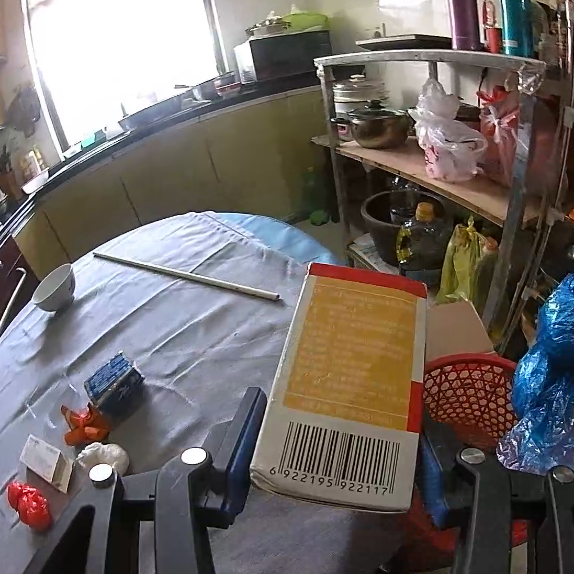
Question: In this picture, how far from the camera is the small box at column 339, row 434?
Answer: 0.084 m

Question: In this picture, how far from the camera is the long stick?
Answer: 0.588 m

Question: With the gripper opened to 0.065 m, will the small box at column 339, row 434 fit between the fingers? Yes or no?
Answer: yes

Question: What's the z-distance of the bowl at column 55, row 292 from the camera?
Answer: 0.438 m

